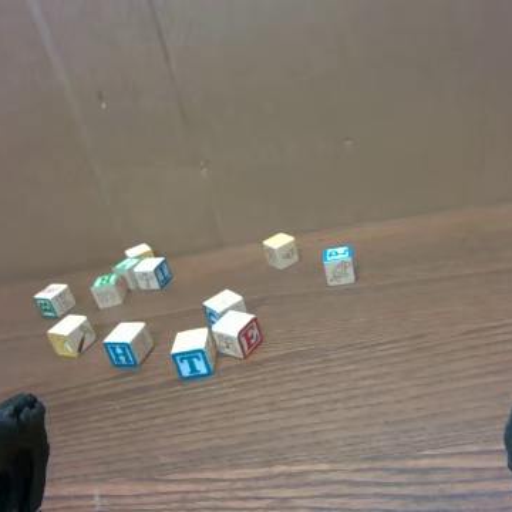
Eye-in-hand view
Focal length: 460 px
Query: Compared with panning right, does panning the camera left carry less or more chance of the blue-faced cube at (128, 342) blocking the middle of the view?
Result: more
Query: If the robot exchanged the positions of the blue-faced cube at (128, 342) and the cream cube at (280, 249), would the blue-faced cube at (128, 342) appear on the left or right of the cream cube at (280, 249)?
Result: right
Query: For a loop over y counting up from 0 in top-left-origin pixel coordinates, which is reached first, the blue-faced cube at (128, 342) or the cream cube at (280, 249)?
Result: the cream cube
